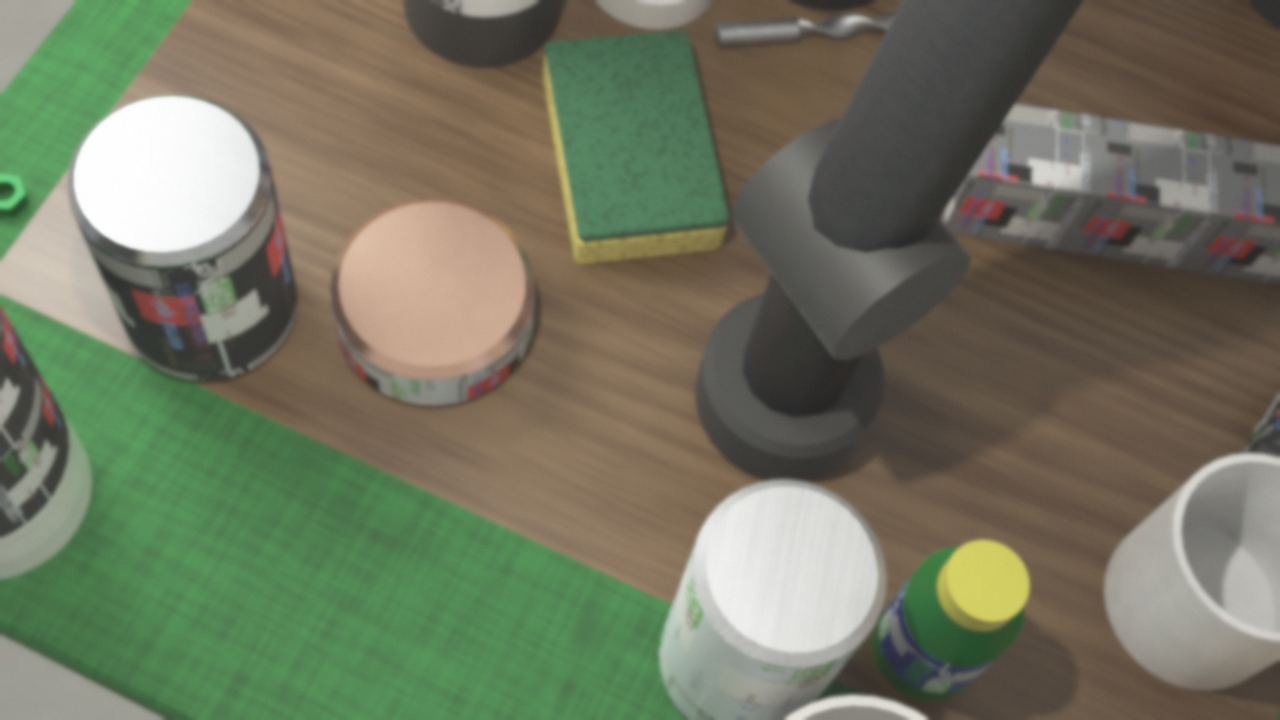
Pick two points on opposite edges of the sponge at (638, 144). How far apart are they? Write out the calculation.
Physical size ≈ 7.0 cm
Edges: (557, 158), (710, 132)
Size in pixels = √((710 − 557)² + (158 − 132)²) = 155 px
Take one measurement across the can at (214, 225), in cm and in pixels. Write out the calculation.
Physical size ≈ 7.2 cm
Edges: (101, 276), (277, 198)
Size in pixels = √((277 − 101)² + (276 − 198)²) = 193 px
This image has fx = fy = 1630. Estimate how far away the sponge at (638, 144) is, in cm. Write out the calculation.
Distance = focal length × physical size / size in pixels = 1630 × 7.0 / 155 = 73.6 cm
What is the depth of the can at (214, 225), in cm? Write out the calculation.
Distance = focal length × physical size / size in pixels = 1630 × 7.2 / 193 = 60.8 cm
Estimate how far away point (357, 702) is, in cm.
63.6
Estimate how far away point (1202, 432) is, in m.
0.720
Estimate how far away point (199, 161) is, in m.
0.606
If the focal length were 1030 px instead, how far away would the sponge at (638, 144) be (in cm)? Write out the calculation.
Distance = focal length × physical size / size in pixels = 1030 × 7.0 / 155 = 46.5 cm
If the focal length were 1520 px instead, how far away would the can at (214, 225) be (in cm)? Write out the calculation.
Distance = focal length × physical size / size in pixels = 1520 × 7.2 / 193 = 56.7 cm
